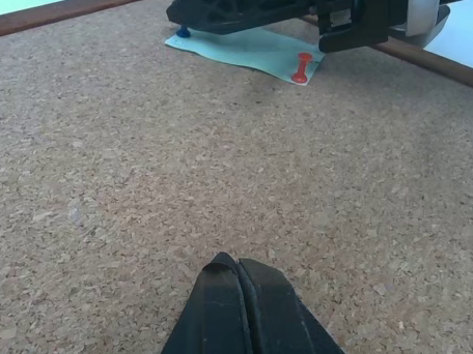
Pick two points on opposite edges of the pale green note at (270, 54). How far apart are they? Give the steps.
Real size ≈ 7.3 cm
Edge pixels: (186, 29), (317, 68)
Apparent size = √((317 - 186)² + (68 - 29)²) = 137 px
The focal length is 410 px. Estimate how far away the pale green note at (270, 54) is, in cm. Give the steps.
Depth = focal length · real size / apparent size = 410 · 7.3 / 137 = 21.8 cm
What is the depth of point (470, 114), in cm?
18.6
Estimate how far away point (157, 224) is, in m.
0.122
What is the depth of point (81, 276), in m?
0.107
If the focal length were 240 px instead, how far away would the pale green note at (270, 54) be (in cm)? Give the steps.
Depth = focal length · real size / apparent size = 240 · 7.3 / 137 = 12.8 cm
